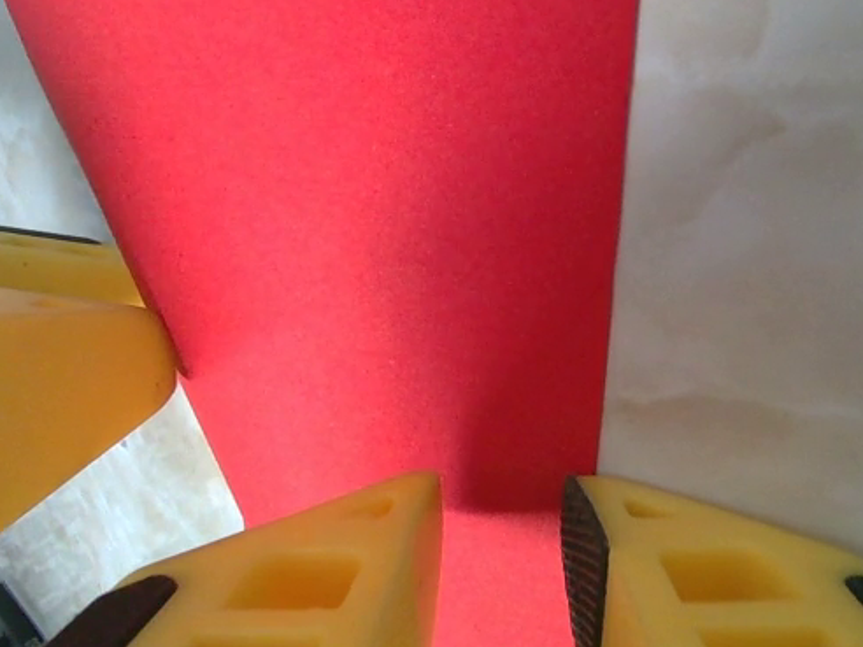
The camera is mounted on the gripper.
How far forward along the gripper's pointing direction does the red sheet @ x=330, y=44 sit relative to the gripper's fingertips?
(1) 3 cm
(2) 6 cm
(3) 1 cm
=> 1
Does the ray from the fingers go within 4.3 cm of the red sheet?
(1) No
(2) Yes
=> 1
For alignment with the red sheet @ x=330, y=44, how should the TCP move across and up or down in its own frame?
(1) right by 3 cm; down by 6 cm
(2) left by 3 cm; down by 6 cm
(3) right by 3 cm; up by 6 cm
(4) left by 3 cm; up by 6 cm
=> 4
